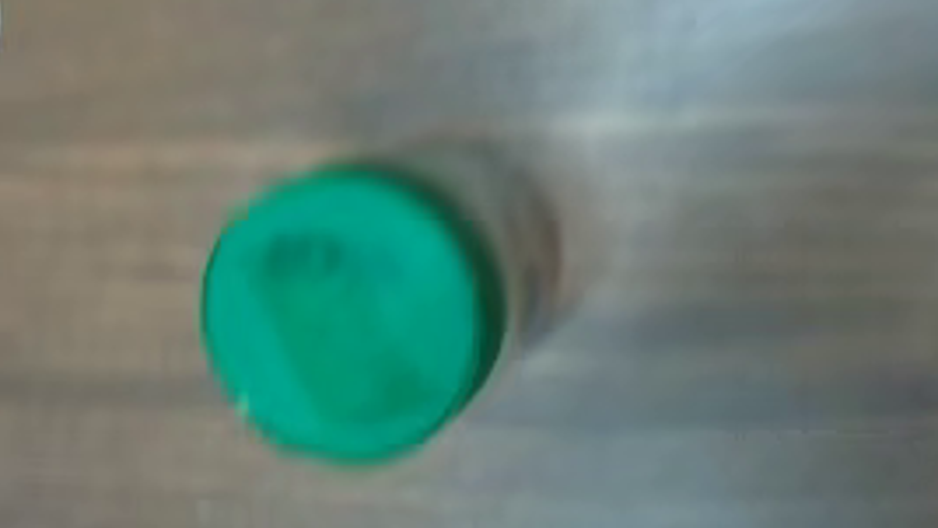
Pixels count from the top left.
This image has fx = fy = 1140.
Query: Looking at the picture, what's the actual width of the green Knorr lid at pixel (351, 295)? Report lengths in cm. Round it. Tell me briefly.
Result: The green Knorr lid at pixel (351, 295) is roughly 6 cm across.
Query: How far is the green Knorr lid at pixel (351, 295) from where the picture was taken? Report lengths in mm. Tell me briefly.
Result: The distance from the camera to the green Knorr lid at pixel (351, 295) is 244 mm.
